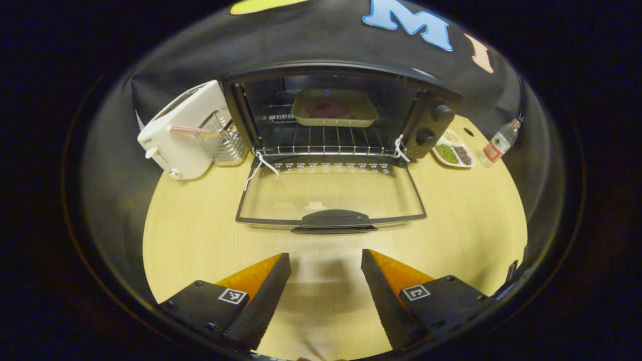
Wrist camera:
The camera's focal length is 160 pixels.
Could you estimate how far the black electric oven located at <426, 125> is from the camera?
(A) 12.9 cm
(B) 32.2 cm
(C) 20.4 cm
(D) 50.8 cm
C

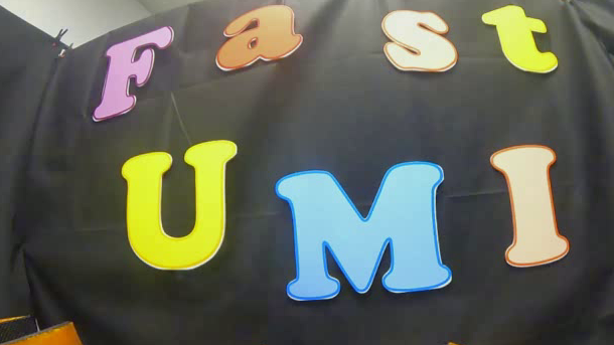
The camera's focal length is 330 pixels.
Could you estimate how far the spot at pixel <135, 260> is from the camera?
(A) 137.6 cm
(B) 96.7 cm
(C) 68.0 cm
C

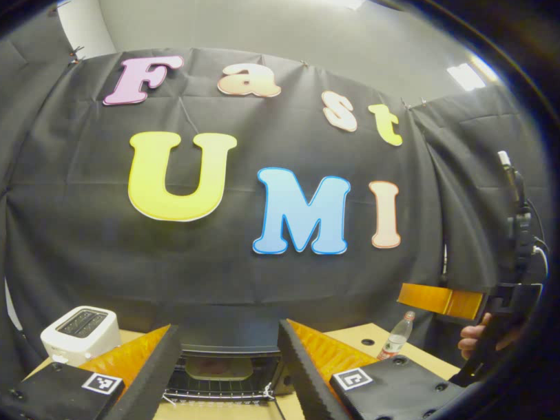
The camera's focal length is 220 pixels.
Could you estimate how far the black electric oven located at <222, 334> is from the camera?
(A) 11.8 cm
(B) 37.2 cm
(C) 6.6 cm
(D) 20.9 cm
B

